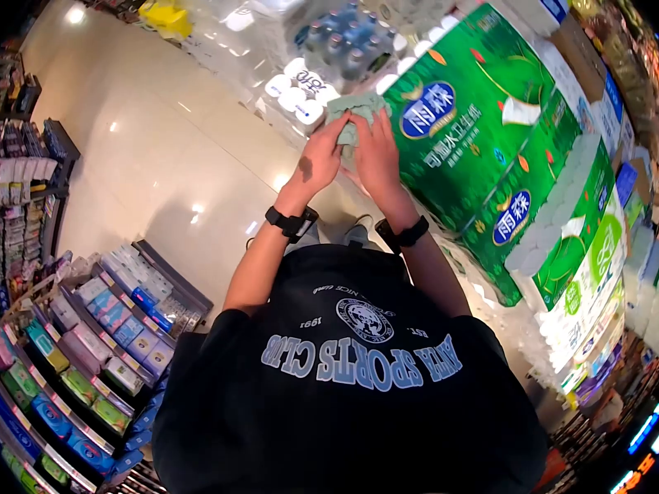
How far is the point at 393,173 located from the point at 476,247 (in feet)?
0.885

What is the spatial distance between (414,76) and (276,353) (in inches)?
20.71

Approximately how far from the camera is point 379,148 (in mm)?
389

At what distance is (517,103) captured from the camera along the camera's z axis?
1.379 feet

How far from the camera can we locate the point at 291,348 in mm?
262

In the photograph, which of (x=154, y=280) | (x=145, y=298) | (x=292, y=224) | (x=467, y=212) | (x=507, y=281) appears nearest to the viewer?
(x=292, y=224)

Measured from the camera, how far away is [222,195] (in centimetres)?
165.4

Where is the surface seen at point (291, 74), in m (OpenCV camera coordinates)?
(-0.135, -0.607, 0.732)

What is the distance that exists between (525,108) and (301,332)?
2.334 ft

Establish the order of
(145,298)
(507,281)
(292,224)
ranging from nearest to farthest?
1. (292,224)
2. (507,281)
3. (145,298)

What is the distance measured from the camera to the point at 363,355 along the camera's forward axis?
23.7 cm

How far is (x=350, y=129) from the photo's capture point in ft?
1.261

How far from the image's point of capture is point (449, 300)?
0.374m

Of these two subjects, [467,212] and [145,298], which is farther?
[145,298]

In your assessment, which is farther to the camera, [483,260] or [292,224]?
[483,260]

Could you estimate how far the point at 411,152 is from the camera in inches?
17.19

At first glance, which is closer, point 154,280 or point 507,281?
point 507,281

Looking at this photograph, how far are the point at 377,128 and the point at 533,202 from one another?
455 millimetres

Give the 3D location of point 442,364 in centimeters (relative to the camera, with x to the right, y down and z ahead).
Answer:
(13.3, 13.8, 25.2)

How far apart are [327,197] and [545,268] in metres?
1.235

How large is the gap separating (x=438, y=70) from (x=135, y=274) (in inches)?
71.45

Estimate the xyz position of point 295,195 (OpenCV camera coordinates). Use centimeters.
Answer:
(-5.4, -8.1, 38.9)

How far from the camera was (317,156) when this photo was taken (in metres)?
0.377
